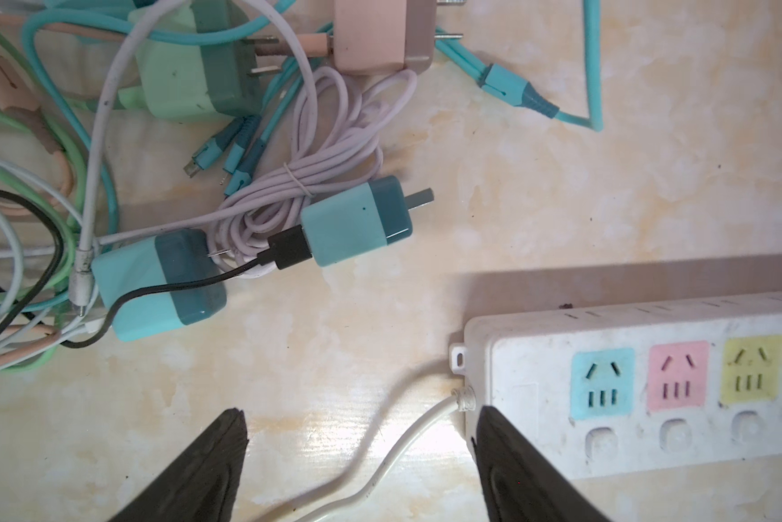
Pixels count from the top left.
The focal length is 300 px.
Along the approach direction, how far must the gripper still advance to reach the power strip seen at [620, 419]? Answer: 41 millimeters
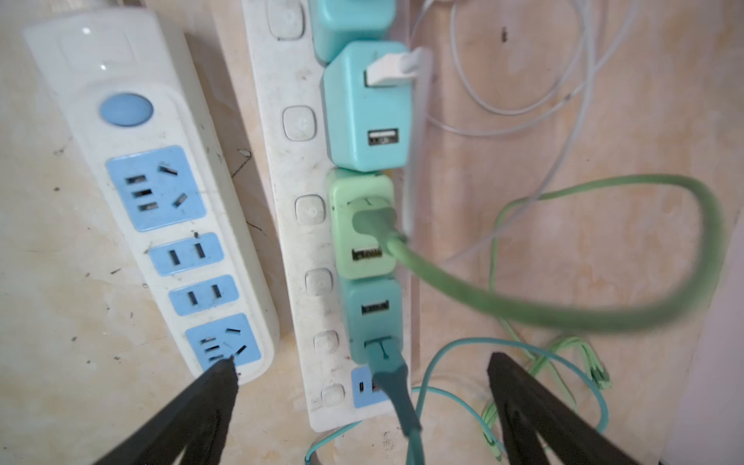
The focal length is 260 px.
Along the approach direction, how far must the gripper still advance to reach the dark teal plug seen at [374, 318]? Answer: 23 millimeters
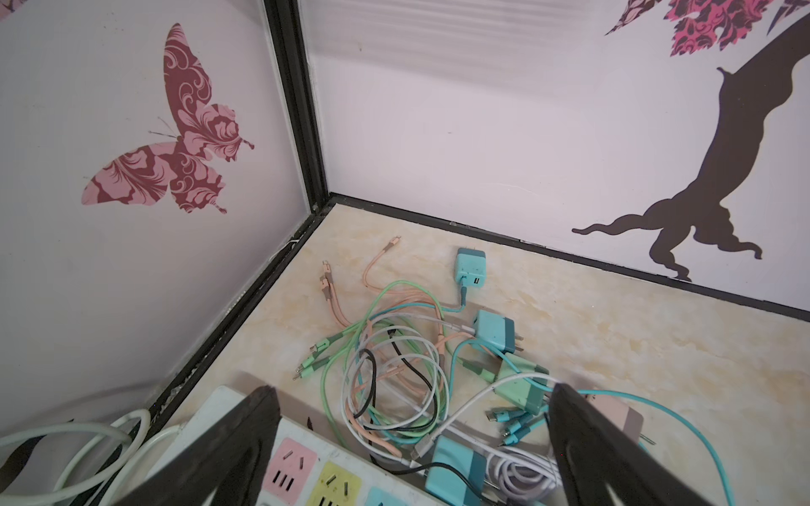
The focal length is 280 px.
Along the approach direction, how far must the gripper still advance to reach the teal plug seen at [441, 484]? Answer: 63 millimeters
